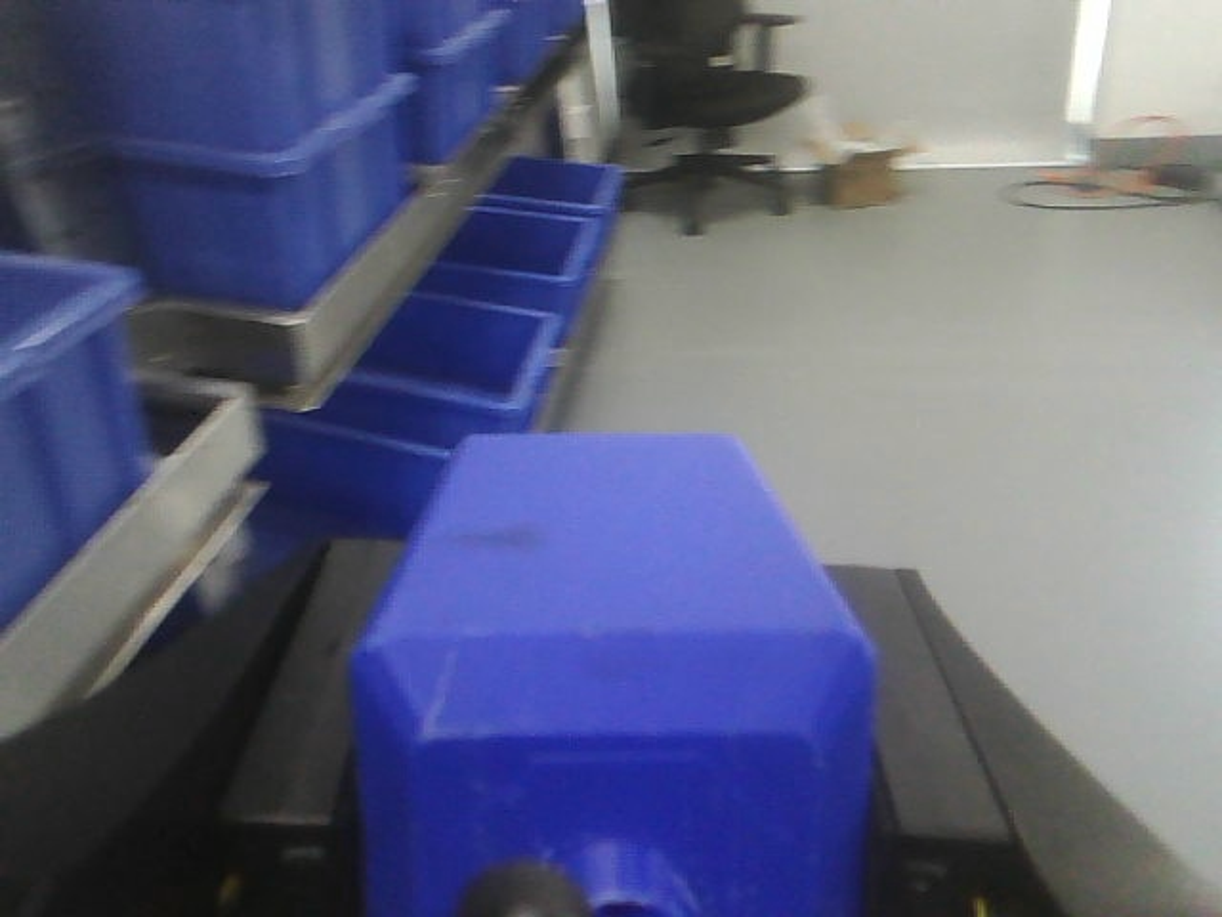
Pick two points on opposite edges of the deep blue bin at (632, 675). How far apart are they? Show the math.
Physical span ~ 4.1 cm
Edges: (354, 675), (873, 675)
Apparent span = 873 - 354 = 519 px
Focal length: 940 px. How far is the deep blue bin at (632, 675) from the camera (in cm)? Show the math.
Depth = focal length * physical span / apparent span = 940 * 4.1 / 519 = 7.4 cm
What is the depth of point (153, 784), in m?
0.071
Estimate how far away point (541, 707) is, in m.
0.073
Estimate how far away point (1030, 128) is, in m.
3.412
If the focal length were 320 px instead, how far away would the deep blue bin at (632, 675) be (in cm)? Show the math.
Depth = focal length * physical span / apparent span = 320 * 4.1 / 519 = 2.5 cm
